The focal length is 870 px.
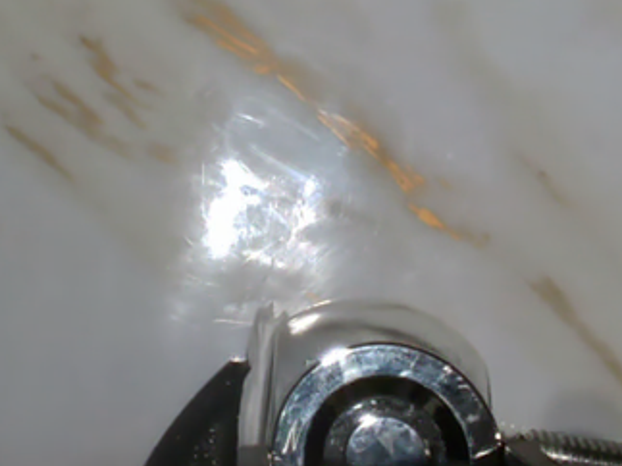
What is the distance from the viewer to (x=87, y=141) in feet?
0.956

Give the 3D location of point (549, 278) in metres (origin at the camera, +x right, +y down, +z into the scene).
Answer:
(0.078, 0.015, 0.295)

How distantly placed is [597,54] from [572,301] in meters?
0.084

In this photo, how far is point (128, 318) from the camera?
28.4cm

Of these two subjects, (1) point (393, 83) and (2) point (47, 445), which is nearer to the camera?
(2) point (47, 445)

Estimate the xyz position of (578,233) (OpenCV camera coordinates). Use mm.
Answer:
(88, 0, 297)

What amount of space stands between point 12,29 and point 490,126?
0.544 ft

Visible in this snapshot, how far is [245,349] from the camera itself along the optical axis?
0.285 metres

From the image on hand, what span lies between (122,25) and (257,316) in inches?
4.33

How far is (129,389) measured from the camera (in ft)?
0.922

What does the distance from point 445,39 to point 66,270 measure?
0.150 meters

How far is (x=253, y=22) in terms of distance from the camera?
300 mm

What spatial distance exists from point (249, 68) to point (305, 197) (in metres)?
0.048

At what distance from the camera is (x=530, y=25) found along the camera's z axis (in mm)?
305

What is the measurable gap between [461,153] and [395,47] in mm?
42

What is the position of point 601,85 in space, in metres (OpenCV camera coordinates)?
(0.097, -0.049, 0.304)

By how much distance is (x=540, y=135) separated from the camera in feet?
0.986

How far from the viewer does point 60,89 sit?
293 millimetres

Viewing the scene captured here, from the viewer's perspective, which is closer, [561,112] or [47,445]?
[47,445]

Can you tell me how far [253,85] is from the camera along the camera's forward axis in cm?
29.7
